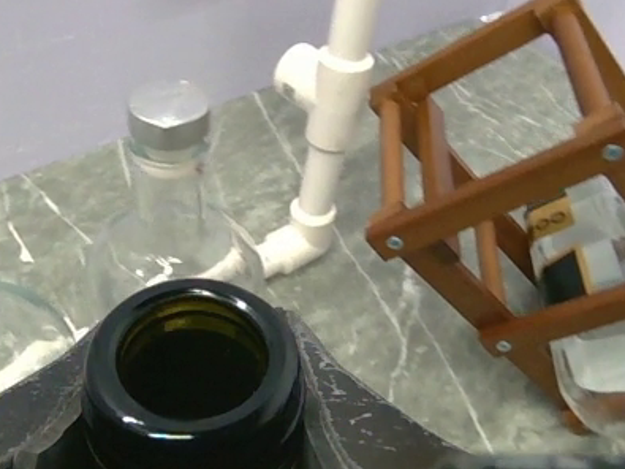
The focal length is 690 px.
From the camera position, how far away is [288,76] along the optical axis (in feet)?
1.445

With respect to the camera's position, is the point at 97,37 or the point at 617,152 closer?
the point at 617,152

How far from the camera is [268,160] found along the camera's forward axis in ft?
2.021

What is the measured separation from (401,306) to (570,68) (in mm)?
228

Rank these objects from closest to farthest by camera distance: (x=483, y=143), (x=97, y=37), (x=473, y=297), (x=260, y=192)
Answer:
(x=473, y=297) → (x=97, y=37) → (x=260, y=192) → (x=483, y=143)

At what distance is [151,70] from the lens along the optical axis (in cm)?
59.3

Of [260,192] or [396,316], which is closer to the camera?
[396,316]

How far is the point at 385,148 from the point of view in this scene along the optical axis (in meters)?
0.392

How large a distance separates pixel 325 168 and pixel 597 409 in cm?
22.3

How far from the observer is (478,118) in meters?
0.702

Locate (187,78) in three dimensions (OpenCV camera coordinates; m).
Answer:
(-0.116, -0.144, 0.623)

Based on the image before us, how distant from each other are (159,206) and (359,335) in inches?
9.57

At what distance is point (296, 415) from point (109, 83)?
1.750ft

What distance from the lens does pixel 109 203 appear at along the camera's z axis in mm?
553

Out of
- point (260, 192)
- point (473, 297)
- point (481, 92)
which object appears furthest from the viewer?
point (481, 92)

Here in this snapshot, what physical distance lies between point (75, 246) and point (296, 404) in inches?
18.14

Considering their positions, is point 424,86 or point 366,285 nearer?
point 424,86

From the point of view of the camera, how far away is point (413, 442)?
84 mm

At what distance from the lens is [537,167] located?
1.011 ft

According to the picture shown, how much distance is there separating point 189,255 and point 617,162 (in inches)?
7.52

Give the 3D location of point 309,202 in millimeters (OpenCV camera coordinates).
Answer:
(-4, -23, 491)

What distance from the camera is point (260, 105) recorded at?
67.3 cm

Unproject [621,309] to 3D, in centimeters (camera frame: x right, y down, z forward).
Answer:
(15.9, 3.9, 37.2)
